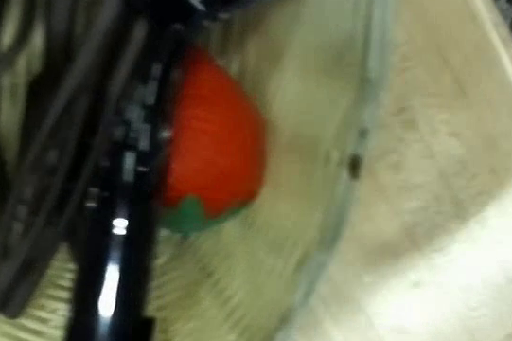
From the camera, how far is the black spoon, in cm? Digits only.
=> 18.1
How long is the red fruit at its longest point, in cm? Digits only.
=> 4.2
